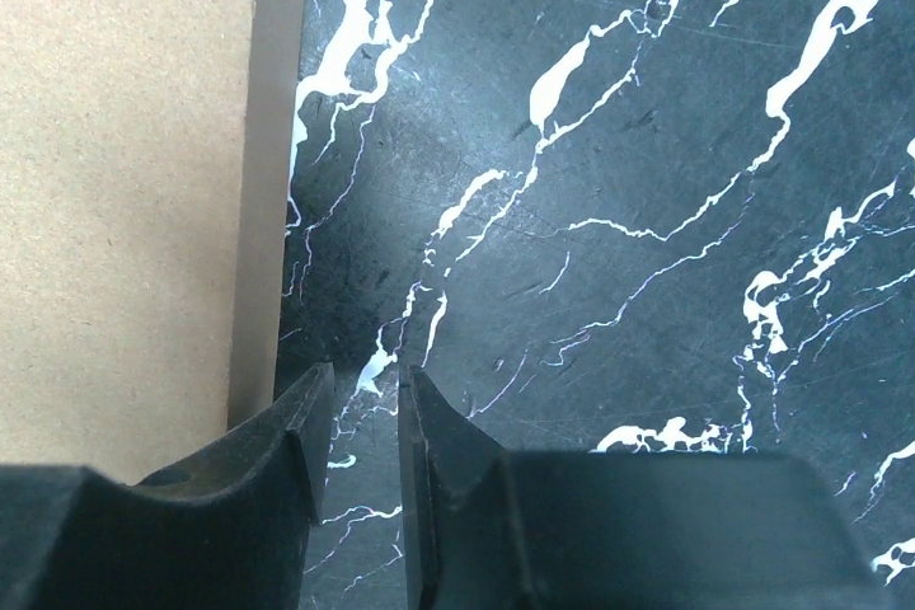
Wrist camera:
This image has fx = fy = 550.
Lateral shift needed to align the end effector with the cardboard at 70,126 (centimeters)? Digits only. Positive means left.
7.9
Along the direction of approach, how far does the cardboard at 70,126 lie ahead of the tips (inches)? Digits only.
2.1
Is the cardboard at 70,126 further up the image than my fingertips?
yes
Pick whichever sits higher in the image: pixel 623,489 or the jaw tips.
the jaw tips
